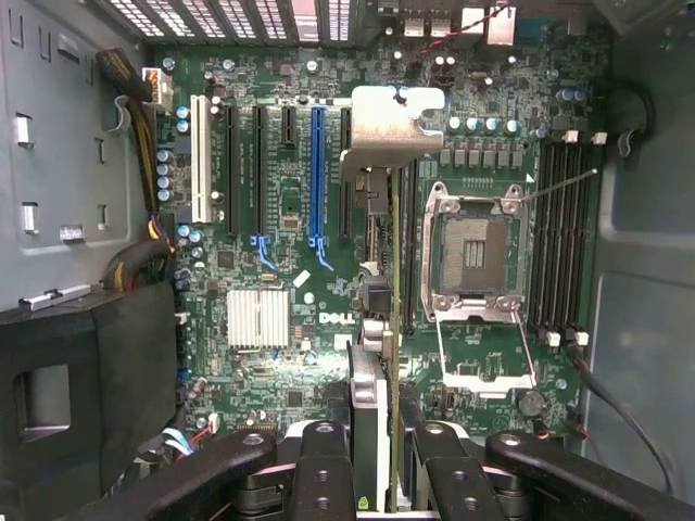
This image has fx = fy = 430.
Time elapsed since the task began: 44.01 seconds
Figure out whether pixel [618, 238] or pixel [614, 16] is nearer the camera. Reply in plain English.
Should be pixel [614, 16].

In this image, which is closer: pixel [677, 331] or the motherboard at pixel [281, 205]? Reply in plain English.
Pixel [677, 331] is in front.

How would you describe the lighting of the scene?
Bright and fairly even

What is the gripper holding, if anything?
A thin circuit board, seen edge-on

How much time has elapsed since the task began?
44.01 seconds

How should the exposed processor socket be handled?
Avoid touching its delicate contacts

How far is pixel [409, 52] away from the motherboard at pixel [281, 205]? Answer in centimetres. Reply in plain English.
14 centimetres

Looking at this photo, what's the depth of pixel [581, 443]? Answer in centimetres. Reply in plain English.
It's 33 centimetres away.

